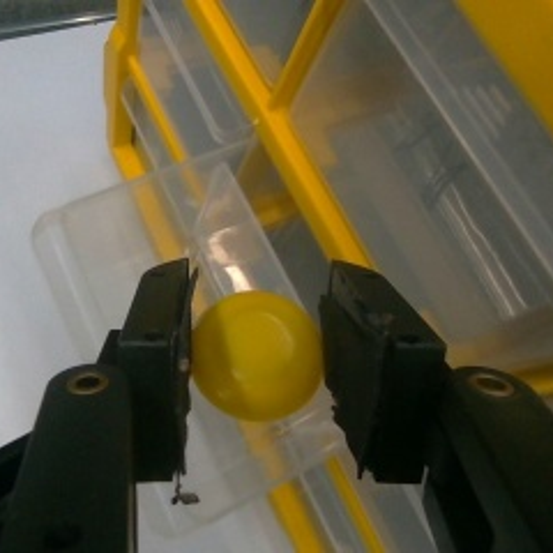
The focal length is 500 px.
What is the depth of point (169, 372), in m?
0.07
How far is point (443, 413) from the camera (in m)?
0.07
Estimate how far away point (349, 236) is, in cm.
18.1
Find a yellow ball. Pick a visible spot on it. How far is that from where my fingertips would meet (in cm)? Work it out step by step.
Where the fingertips would meet: pixel (248, 314), depth ≈ 11.2 cm
Yellow ball: pixel (254, 332), depth ≈ 8.6 cm
Forward = object depth - fingertip depth = 8.6 - 11.2 = -2.6 cm
Right of the fingertips ≈ -0.1 cm
Down from the fingertips ≈ 0.1 cm
Straight-line distance = √(forward² + right² + down²) = √((-2.6)² + (-0.1)² + 0.1²) = 2.6 cm
